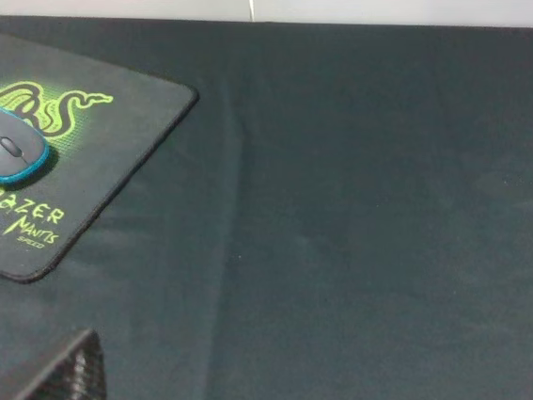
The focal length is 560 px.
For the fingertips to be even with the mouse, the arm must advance 14.5 inches.
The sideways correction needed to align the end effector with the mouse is 9.2 inches to the left.
